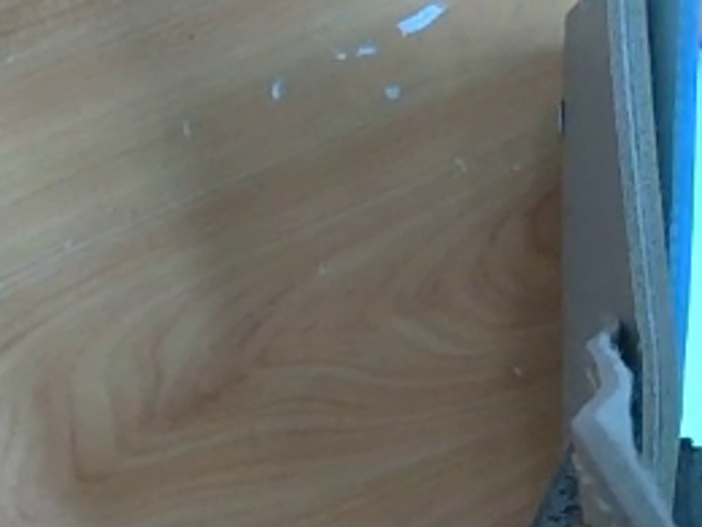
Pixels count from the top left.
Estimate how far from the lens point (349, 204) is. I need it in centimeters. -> 19.3 cm
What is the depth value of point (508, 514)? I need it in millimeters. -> 195 mm
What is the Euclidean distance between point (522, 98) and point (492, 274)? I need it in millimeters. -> 30 mm
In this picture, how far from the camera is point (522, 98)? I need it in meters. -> 0.199 m
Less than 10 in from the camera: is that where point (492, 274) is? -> Yep
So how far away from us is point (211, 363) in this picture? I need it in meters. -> 0.187 m
